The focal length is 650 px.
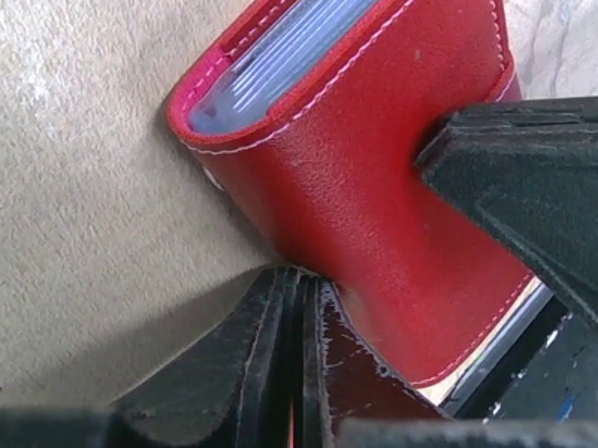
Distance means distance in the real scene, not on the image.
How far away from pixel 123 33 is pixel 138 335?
0.061m

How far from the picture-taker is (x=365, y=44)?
112 millimetres

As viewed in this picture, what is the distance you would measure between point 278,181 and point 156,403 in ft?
0.163

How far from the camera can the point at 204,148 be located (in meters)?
0.112

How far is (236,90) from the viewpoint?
4.75 inches

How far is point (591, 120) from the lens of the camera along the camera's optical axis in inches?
4.74

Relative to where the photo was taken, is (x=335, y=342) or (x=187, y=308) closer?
(x=335, y=342)

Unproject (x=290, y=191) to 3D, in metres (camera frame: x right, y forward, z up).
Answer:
(-0.001, 0.118, 0.006)

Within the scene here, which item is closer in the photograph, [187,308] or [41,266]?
[41,266]

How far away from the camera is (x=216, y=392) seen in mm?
82

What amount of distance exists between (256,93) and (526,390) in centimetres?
22.6

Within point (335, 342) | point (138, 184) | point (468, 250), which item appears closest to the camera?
point (335, 342)

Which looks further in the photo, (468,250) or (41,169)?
(468,250)

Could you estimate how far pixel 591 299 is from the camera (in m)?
0.128

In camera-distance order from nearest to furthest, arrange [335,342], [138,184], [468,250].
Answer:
[335,342] → [138,184] → [468,250]

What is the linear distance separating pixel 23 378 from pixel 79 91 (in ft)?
0.177

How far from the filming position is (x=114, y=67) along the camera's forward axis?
0.111 meters

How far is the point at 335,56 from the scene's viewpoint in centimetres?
11.0

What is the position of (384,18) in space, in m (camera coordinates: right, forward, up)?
(0.015, 0.112, 0.037)

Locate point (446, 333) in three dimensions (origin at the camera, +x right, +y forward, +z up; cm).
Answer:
(3.8, 16.7, -2.8)

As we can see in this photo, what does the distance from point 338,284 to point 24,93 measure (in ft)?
0.244

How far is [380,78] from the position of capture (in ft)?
0.382

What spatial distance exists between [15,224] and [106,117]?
0.024 meters
